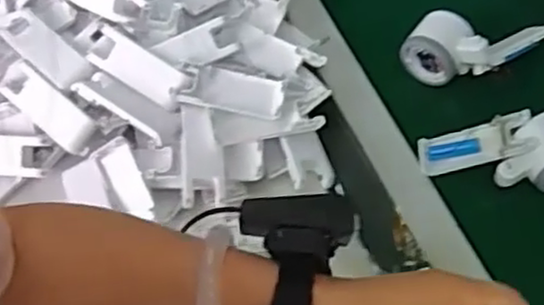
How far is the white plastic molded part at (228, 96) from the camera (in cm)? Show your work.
Edges: (191, 81), (284, 103)
Physical size ≈ 9.1 cm
Apparent size = √((284 - 191)² + (103 - 81)²) = 96 px
Focal length ≈ 690 px
Distance from the camera = focal length · physical size / apparent size = 690 · 9.1 / 96 = 65.4 cm
